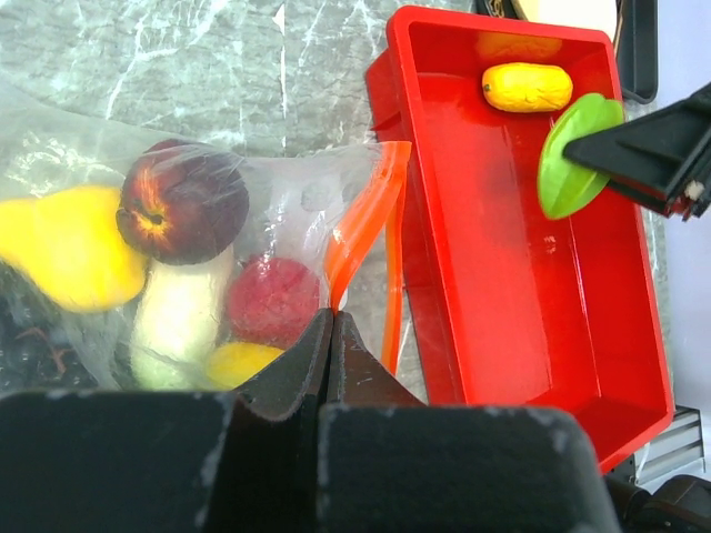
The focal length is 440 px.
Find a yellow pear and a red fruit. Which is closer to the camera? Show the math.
Yellow pear: pixel (60, 238), depth: about 24.0 cm
Red fruit: pixel (272, 299), depth: about 26.5 cm
Depths: 24.0 < 26.5
Answer: yellow pear
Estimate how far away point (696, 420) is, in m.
0.65
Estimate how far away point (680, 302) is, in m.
0.67
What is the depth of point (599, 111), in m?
0.32
